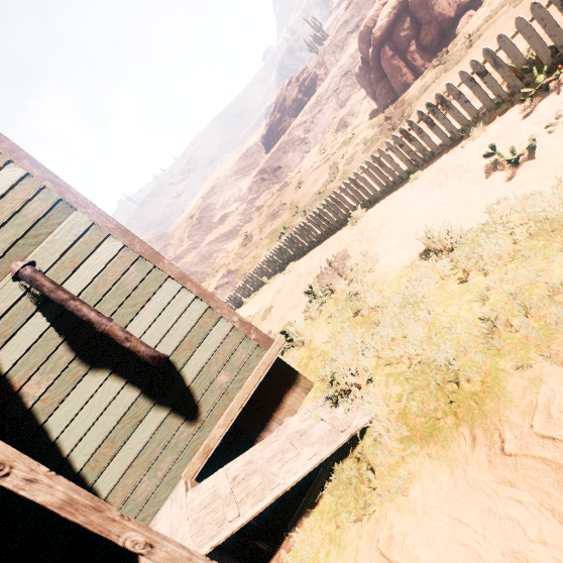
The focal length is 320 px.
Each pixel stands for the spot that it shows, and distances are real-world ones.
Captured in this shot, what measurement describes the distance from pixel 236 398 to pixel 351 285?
324 cm

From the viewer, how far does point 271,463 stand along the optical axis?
3.32 m

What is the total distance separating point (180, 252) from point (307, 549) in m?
43.1

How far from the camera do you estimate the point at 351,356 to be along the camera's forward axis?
4.44 metres

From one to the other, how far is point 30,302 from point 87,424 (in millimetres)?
1546

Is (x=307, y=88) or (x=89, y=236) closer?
(x=89, y=236)

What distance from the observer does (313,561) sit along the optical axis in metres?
2.69

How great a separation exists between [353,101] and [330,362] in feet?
137

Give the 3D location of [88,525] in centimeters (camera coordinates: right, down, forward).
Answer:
(-129, 163, 212)

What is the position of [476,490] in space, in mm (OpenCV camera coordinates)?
(1308, 1399, 2068)

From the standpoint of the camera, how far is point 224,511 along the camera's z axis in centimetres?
297

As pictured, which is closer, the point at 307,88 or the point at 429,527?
the point at 429,527

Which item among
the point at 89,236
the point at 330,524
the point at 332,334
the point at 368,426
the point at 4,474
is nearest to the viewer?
the point at 4,474

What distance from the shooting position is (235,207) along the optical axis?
48327mm

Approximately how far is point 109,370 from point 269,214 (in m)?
26.4

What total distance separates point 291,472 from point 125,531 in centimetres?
144

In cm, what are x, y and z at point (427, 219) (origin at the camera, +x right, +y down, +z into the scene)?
(251, -106, 553)

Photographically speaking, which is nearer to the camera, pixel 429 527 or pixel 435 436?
pixel 429 527

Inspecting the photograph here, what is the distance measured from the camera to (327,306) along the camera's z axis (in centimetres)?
656

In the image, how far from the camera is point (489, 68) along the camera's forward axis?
752cm

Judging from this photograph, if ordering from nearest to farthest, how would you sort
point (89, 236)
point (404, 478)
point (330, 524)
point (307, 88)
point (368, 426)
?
point (404, 478) → point (330, 524) → point (368, 426) → point (89, 236) → point (307, 88)

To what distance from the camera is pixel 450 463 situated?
2321 mm

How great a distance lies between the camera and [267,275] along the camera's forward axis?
1513cm
